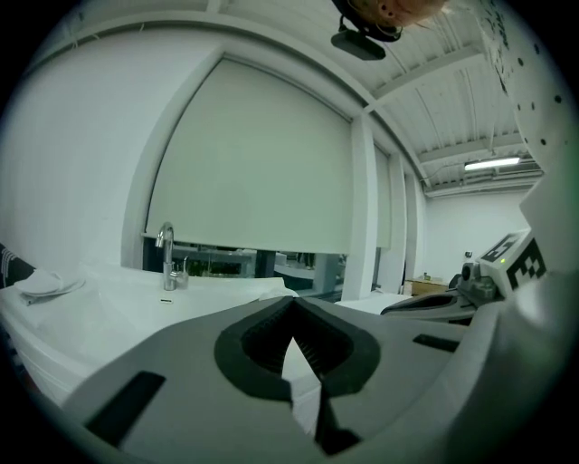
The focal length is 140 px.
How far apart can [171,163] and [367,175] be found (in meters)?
1.560

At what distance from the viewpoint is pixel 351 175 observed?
1256mm

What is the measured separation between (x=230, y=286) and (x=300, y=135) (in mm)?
1150

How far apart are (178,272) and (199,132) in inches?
30.40

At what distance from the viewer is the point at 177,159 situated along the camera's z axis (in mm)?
574

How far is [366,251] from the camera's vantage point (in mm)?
1144

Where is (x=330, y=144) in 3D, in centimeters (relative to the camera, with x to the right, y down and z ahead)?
(40.3, -84.8, 111.6)

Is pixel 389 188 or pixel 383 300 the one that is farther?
pixel 389 188

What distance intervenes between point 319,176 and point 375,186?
70.9 cm

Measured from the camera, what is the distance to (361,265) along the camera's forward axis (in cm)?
114.3

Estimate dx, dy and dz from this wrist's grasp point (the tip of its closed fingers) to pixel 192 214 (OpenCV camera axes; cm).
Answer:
(-50.3, -16.4, 52.0)

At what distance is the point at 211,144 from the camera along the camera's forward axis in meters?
0.654

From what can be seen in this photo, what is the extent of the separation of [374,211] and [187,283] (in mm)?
1546

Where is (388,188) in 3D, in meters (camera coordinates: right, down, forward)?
(1.621, -0.746, 1.855)

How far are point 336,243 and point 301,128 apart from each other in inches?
39.67

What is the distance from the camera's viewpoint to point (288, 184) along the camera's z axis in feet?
2.948

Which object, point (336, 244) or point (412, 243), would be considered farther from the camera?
point (412, 243)

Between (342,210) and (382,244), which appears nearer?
(342,210)

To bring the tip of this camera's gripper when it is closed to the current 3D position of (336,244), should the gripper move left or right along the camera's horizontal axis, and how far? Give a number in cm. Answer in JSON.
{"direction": "right", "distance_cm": 40.8}

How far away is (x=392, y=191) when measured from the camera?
1.868m

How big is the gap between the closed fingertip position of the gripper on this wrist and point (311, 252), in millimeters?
916

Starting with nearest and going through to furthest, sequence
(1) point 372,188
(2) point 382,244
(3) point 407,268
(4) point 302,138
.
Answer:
1. (4) point 302,138
2. (1) point 372,188
3. (2) point 382,244
4. (3) point 407,268

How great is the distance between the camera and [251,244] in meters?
0.790

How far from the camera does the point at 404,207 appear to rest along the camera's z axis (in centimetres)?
172.7

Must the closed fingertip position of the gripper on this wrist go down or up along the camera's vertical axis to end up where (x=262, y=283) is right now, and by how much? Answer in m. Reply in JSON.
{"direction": "down", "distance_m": 0.170}

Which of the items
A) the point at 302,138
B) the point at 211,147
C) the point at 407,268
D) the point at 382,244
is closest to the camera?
the point at 211,147

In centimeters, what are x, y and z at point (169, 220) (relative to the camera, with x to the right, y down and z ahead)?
(-60.0, -7.6, 57.4)
